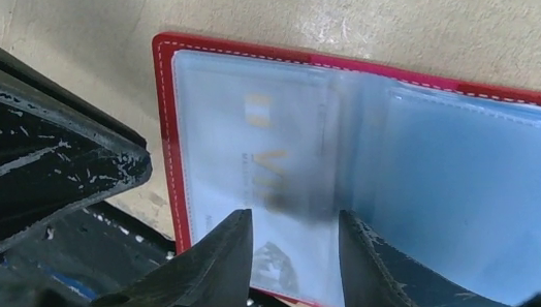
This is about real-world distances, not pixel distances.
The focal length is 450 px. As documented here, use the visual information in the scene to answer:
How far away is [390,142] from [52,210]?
10.3cm

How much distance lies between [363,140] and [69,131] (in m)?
0.08

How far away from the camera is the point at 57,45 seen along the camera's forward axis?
0.19 meters

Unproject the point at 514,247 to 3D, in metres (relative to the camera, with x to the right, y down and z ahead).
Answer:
(0.071, 0.027, 0.125)

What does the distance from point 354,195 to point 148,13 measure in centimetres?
9.4

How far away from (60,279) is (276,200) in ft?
0.54

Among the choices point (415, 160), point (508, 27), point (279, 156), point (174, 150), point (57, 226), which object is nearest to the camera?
point (508, 27)

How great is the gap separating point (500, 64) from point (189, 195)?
0.391 ft

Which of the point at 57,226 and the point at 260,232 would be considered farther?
the point at 57,226

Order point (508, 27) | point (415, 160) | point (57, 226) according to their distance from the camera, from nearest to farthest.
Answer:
point (508, 27) → point (415, 160) → point (57, 226)

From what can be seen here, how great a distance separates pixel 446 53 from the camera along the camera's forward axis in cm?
11.7

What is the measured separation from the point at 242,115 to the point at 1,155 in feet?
0.23

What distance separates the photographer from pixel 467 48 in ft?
0.37

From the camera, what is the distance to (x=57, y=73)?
19.4 centimetres

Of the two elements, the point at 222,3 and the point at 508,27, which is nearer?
the point at 508,27

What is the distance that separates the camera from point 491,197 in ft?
0.40

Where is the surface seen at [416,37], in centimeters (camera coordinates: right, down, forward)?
(4.0, -3.1, 11.9)

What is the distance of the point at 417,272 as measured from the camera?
0.09m

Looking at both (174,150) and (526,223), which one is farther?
(174,150)

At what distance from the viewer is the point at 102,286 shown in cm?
24.5

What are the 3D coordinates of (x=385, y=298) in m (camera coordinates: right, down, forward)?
(0.019, 0.024, 0.075)

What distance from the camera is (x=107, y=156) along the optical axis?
142mm

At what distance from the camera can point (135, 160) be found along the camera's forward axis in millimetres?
150
